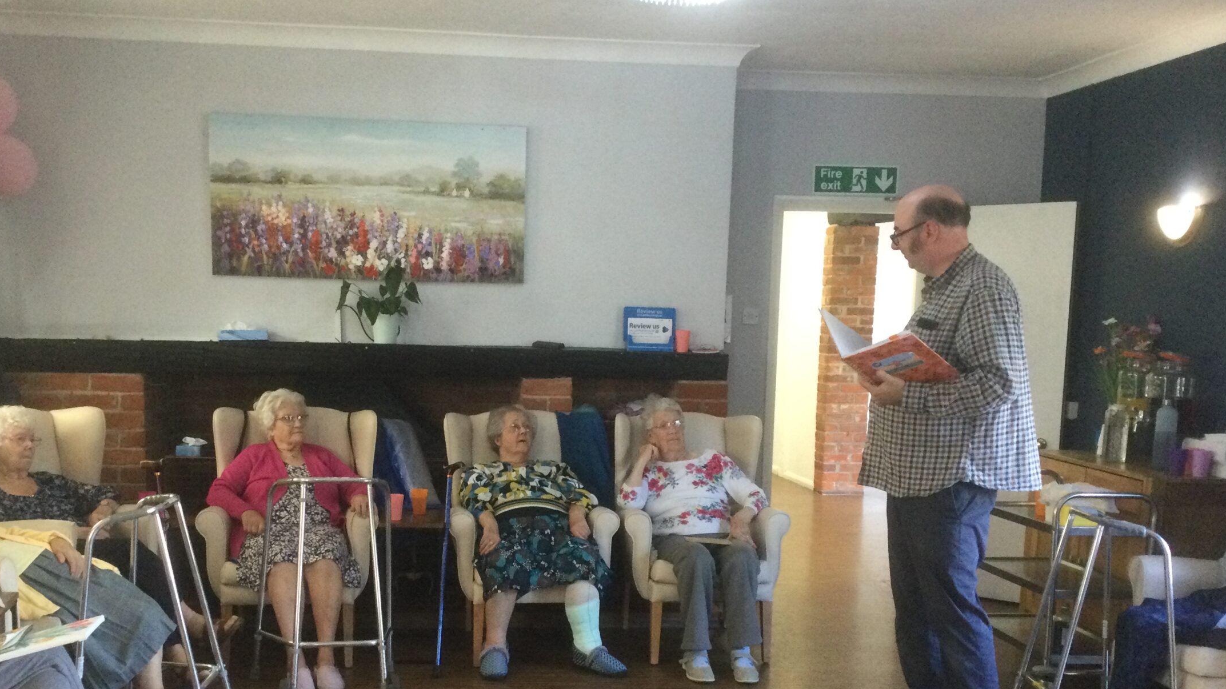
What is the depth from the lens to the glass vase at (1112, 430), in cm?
509.4
